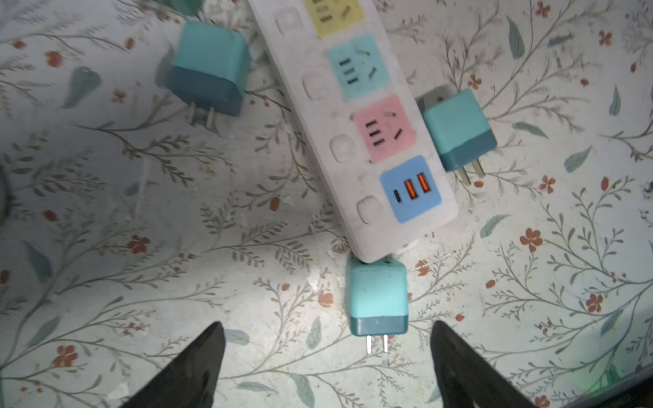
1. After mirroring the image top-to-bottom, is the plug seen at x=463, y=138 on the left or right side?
right
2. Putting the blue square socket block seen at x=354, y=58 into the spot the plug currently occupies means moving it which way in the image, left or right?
right
